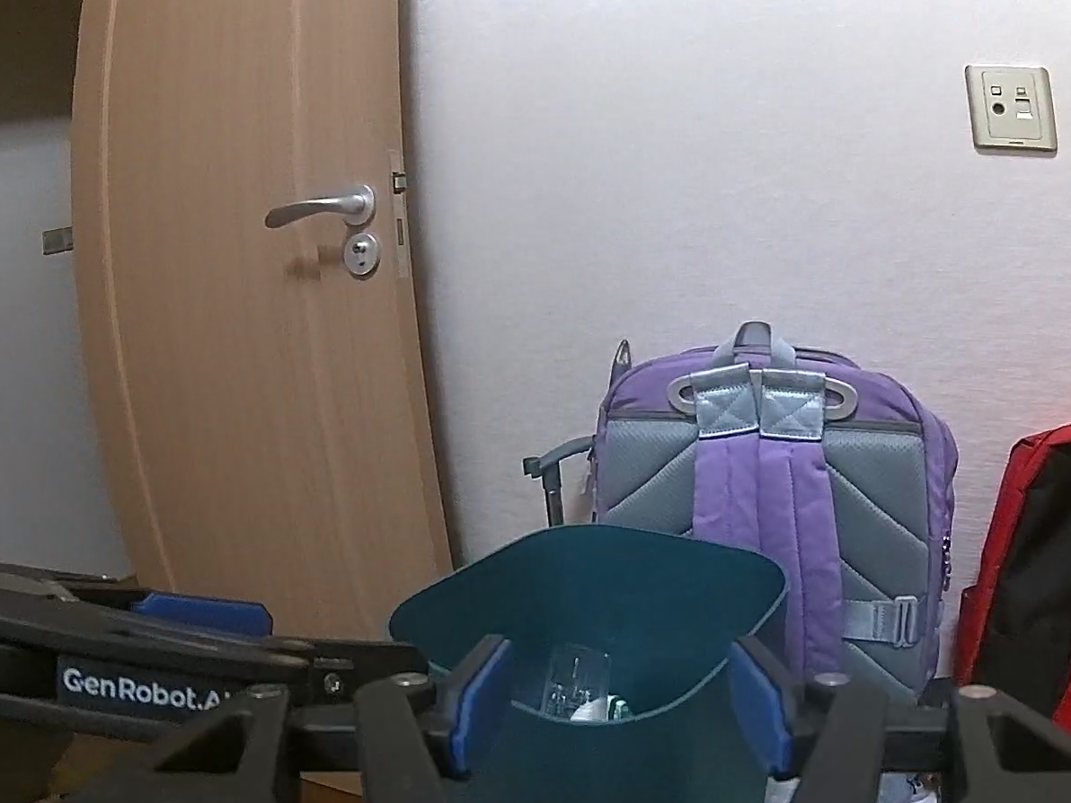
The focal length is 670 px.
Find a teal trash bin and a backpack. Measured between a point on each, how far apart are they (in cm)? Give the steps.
Teal trash bin: pixel (658, 603), depth ≈ 53.9 cm
Backpack: pixel (802, 456), depth ≈ 48.9 cm
Difference across the image ≈ 15.8 cm
Depth difference = 53.9 − 48.9 = 5.0 cm
Straight-line distance = √(difference across the image² + depth difference²) = √(15.8² + 5.0²) = 16.6 cm
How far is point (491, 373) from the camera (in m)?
0.862
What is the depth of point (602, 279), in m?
0.744
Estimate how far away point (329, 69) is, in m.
0.684
